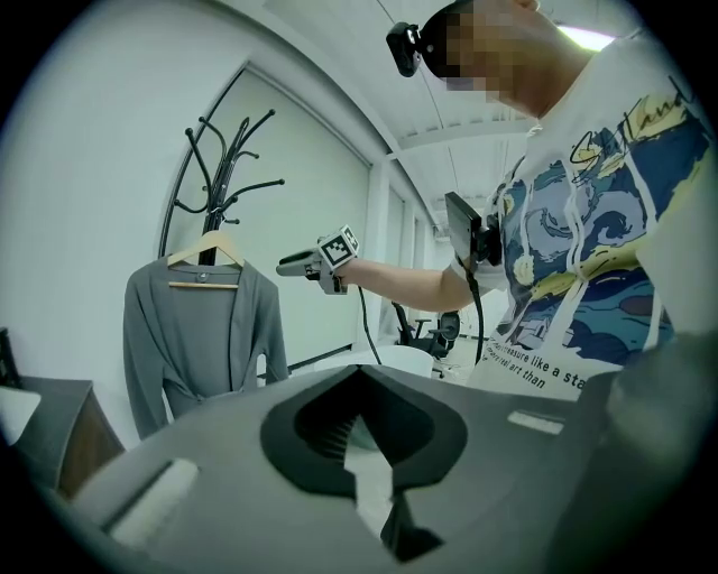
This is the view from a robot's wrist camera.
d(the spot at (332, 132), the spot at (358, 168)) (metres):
0.4
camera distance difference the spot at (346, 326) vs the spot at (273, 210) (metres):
0.6
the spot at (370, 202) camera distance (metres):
1.6
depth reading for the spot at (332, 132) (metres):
1.2
